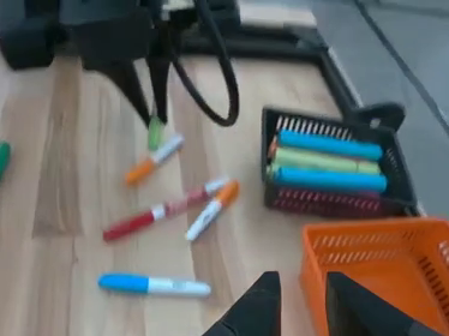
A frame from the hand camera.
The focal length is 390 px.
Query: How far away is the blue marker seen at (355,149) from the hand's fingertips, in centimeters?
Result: 35.1 cm.
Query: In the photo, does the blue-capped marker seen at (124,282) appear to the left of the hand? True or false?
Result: True.
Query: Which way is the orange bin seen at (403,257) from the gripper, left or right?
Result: Right.
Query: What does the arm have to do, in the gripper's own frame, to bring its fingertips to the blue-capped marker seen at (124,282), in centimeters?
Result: 12.2 cm to the left, 10.0 cm down, 17.3 cm forward.
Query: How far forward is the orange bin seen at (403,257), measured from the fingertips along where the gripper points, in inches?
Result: 10.0 in.
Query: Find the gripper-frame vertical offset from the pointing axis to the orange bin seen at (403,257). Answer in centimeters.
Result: 11.8 cm down.
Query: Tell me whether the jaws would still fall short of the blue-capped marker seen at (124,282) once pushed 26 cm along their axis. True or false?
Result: False.
